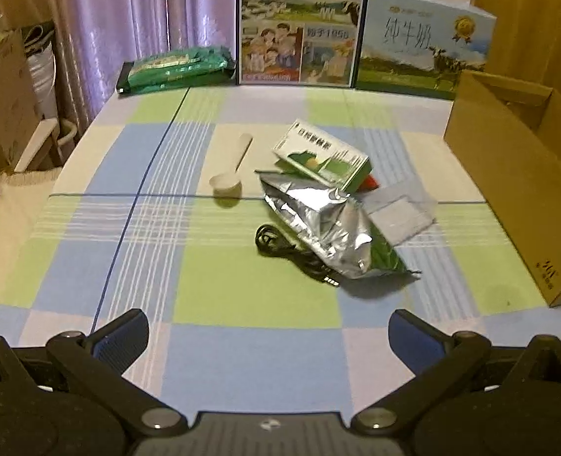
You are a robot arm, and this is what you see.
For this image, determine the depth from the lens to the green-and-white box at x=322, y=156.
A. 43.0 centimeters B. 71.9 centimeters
A
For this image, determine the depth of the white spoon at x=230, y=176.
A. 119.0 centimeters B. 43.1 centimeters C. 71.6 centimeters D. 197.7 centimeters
B
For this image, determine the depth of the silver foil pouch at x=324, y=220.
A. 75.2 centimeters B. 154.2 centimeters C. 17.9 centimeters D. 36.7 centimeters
D
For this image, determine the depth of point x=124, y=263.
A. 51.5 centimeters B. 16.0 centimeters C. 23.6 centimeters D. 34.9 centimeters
D
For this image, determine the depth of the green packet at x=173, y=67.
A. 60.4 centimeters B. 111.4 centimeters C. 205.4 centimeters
A
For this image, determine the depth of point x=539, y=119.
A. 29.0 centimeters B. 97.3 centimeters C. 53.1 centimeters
C
